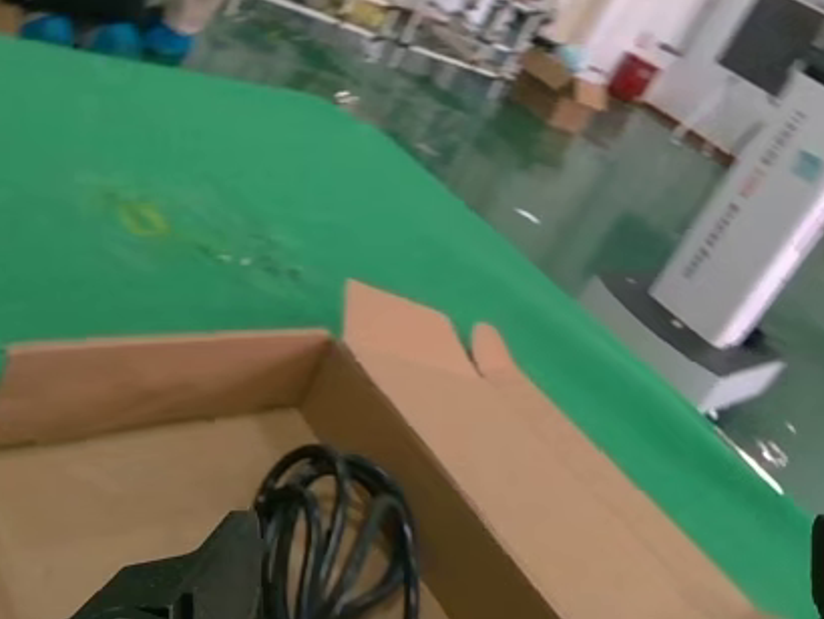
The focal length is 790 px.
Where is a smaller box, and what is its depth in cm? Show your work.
Position in the image: (549, 91)
Endpoints: (522, 70), (591, 116)
Size in pixels = √((591 − 522)² + (116 − 70)²) = 83 px
Real size ≈ 59.5 cm
Depth = focal length × real size ÷ size in pixels = 790 × 59.5 ÷ 83 = 566.3 cm
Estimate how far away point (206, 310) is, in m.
0.502
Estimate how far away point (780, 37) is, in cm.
663.2
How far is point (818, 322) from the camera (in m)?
4.387
